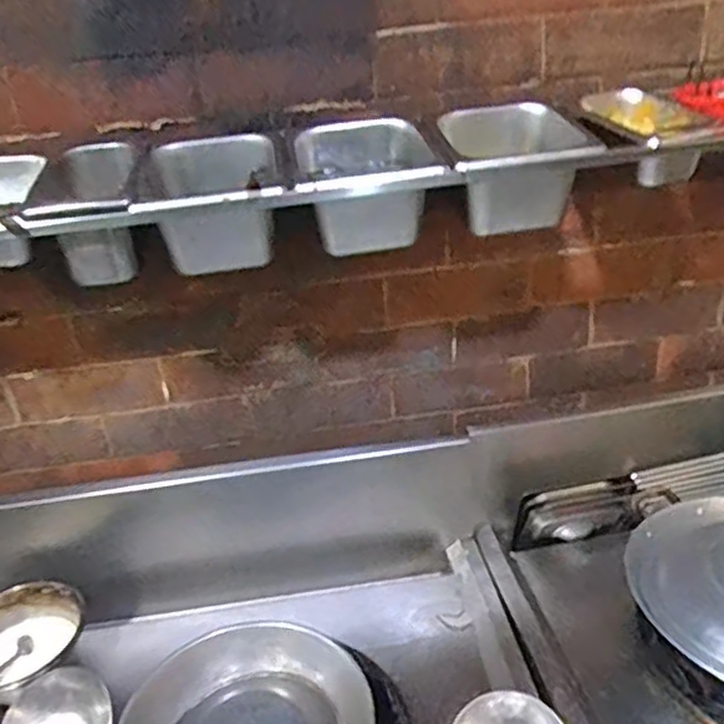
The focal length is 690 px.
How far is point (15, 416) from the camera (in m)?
0.959

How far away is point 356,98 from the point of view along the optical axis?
2.703 ft

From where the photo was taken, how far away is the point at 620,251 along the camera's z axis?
0.989 m

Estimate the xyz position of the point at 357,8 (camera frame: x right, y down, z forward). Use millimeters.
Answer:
(-5, -400, 779)

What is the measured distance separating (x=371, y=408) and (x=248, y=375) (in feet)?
0.625

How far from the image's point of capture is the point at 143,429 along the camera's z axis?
3.288ft

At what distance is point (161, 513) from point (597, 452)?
0.675m

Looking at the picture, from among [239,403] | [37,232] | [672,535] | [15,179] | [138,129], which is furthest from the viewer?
[239,403]

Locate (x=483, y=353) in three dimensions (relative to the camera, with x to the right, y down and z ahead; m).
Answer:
(0.182, -0.012, 1.035)

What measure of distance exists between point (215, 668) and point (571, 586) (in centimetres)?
52.3

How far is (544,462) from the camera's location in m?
1.077

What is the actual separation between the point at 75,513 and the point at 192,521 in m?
0.163

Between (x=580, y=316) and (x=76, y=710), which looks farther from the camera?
(x=580, y=316)

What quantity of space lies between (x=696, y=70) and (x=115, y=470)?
3.119 feet

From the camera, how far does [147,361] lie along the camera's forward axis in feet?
3.156

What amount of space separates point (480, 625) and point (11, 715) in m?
0.577

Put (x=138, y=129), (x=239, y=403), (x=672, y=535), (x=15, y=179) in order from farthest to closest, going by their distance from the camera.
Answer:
1. (x=239, y=403)
2. (x=672, y=535)
3. (x=138, y=129)
4. (x=15, y=179)

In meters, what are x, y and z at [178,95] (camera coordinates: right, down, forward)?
(-0.215, -0.313, 0.810)

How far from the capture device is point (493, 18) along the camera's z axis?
808 mm

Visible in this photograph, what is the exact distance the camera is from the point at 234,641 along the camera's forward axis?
864 mm

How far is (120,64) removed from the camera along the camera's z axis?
2.472 feet

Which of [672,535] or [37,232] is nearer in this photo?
[37,232]

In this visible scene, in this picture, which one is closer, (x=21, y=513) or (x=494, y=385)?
(x=21, y=513)
